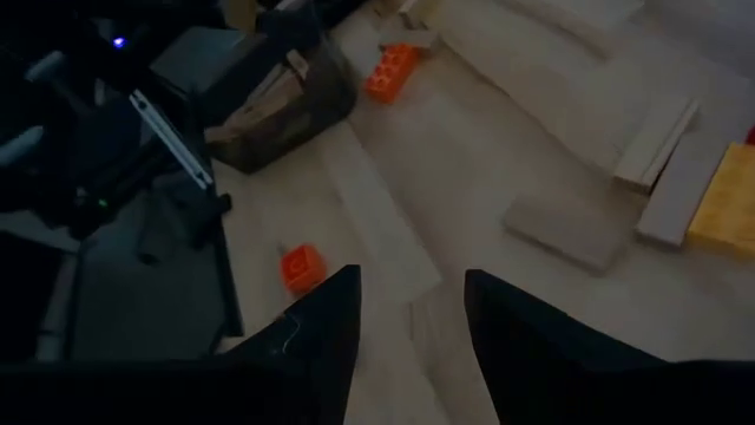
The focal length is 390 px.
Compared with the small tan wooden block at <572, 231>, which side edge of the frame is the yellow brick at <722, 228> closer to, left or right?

right

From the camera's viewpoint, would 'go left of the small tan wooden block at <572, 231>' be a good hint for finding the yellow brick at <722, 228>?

no

